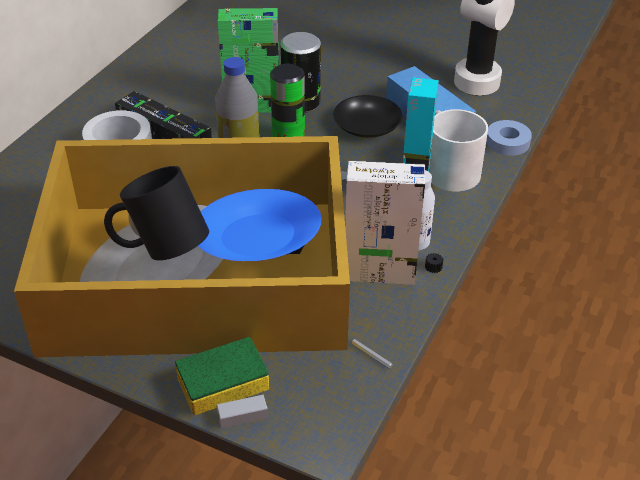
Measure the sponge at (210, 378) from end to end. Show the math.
Real size ≈ 10.2 cm
Opposite edges: (182, 388), (262, 362)
Size in pixels = √((262 - 182)² + (388 - 362)²) = 84 px
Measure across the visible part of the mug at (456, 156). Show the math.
Real size ≈ 12.4 cm
Opposite edges: (453, 190), (462, 110)
Size in pixels = √((462 - 453)² + (190 - 110)²) = 81 px
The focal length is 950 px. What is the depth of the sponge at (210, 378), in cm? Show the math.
Distance = focal length · real size / size in pixels = 950 · 10.2 / 84 = 115.4 cm
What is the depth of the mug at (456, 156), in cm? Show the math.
Distance = focal length · real size / size in pixels = 950 · 12.4 / 81 = 145.4 cm
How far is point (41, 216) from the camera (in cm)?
123.0
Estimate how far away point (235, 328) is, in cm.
118.8
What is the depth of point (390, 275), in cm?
130.2
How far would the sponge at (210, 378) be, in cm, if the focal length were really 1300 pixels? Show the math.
Distance = focal length · real size / size in pixels = 1300 · 10.2 / 84 = 157.9 cm
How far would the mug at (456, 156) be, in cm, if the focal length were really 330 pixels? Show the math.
Distance = focal length · real size / size in pixels = 330 · 12.4 / 81 = 50.5 cm
